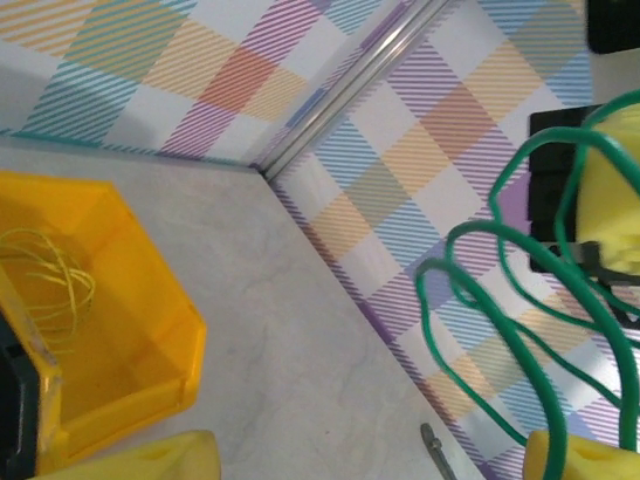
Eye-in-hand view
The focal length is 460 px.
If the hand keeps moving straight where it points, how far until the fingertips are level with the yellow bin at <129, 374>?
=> 218 mm
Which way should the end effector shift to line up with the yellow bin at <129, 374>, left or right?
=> left
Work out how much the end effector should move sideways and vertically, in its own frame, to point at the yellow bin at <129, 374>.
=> left by 184 mm; down by 145 mm
